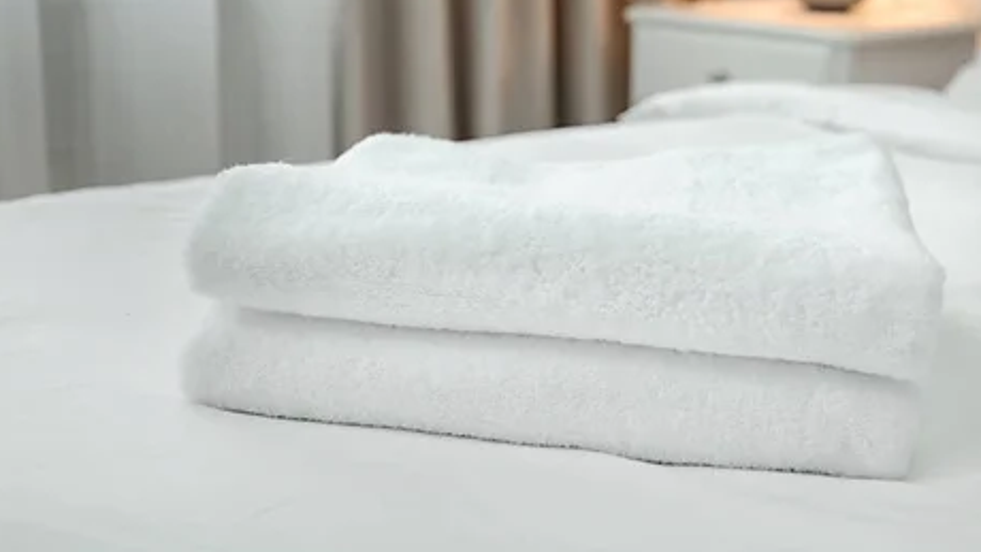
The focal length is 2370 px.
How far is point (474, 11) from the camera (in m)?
3.762
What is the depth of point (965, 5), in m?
3.800
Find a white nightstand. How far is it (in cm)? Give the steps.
Pixel: (792, 43)
Opposite edges: (634, 43), (975, 43)
Apparent span = 975 − 634 = 341 px
Physical span ≈ 52.6 cm
Distance from the camera = focal length × physical span / apparent span = 2370 × 52.6 / 341 = 365.6 cm
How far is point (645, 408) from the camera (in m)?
1.982
